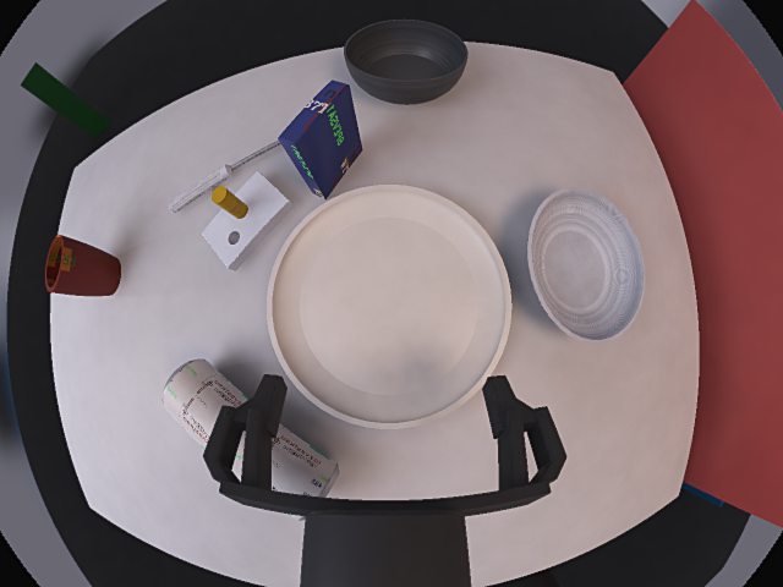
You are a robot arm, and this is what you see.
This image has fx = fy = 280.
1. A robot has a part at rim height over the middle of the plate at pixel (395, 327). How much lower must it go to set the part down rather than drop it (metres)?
0.010
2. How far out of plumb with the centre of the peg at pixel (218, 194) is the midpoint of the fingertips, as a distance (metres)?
0.166
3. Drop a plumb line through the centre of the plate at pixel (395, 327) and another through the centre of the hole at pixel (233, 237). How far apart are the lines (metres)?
0.130
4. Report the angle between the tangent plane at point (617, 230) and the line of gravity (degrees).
34
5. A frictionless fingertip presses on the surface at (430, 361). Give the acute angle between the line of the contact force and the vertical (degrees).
0
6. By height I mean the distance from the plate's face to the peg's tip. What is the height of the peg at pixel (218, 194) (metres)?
0.034
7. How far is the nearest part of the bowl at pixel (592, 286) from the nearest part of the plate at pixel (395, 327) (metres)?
0.016
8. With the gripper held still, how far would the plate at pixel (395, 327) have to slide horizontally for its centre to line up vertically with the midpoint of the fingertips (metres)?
0.044
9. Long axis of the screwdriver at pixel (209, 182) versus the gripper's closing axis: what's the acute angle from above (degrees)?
24
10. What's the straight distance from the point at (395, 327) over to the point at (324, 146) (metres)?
0.131
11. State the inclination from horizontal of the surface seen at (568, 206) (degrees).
51
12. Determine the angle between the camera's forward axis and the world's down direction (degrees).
6
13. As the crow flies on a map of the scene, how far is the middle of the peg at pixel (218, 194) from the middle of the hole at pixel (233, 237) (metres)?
0.022
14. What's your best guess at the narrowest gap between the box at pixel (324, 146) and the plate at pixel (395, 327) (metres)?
0.008
